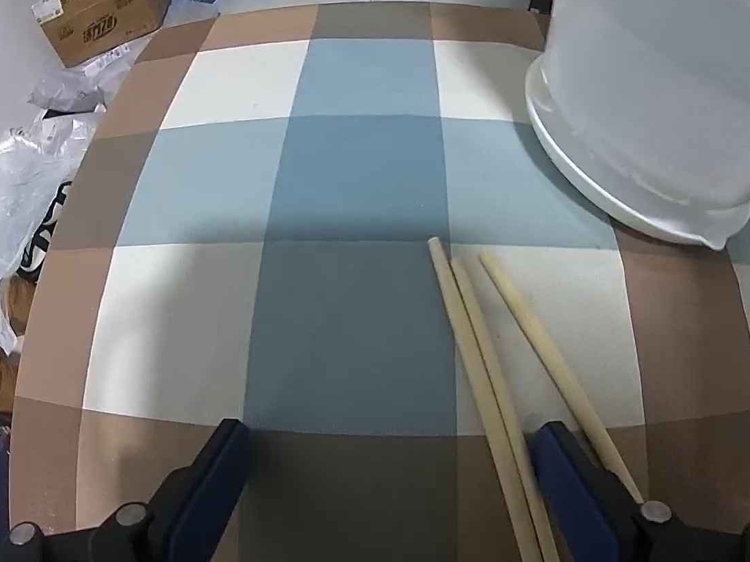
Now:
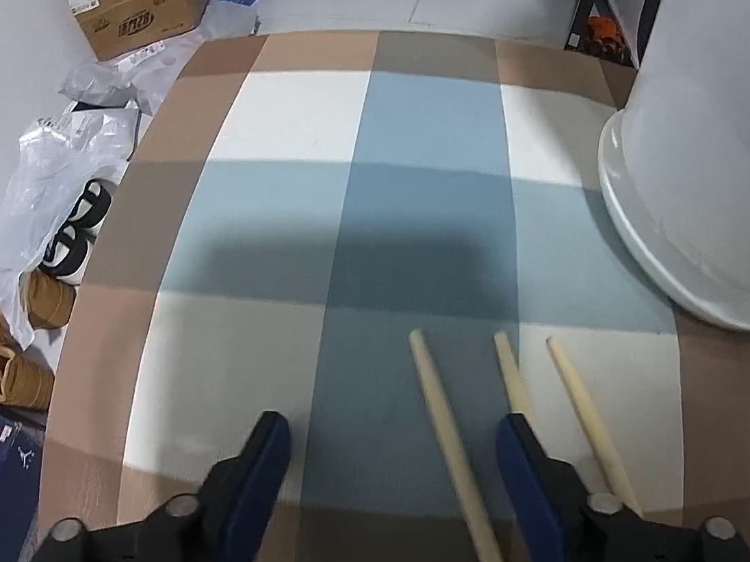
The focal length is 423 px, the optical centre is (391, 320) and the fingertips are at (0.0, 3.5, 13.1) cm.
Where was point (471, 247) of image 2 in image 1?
[403, 179]
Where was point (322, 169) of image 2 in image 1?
[262, 125]
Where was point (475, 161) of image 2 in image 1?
[407, 106]
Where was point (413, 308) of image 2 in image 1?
[348, 236]
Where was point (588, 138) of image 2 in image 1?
[517, 77]
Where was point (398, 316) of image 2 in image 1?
[335, 244]
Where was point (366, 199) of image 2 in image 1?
[303, 148]
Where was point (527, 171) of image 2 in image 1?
[457, 111]
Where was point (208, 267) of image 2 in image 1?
[158, 222]
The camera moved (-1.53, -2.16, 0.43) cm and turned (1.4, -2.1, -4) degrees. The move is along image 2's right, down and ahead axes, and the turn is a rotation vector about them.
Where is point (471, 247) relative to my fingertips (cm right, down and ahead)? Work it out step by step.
In image 1: (403, 179)
Lens distortion: too large to triangulate
Depth ≈ 14.5 cm
Right of the camera = (x - centre x) * depth / focal length = (471 - 391) * 14.5 / 423 = 2.7 cm
Down from the camera = (y - centre y) * depth / focal length = (247 - 320) * 14.5 / 423 = -2.5 cm
Offset = (right, down, depth) - fingertips = (2.7, -2.5, 14.5) - (0.0, 3.5, 13.1) = (2.7, -6.0, 1.4) cm
If I closed now, would that point be between the fingertips? no
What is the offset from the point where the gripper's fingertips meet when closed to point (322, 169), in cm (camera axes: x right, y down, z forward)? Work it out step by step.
In image 1: (262, 125)
Lens distortion: too large to triangulate
Depth ≈ 15.8 cm
Right of the camera ≈ -2.7 cm
Down from the camera ≈ -6.0 cm
Offset = (right, down, depth) - fingertips = (-2.7, -6.0, 15.8) - (0.0, 3.5, 13.1) = (-2.7, -9.5, 2.7) cm
If I closed now, would that point be between the fingertips? no
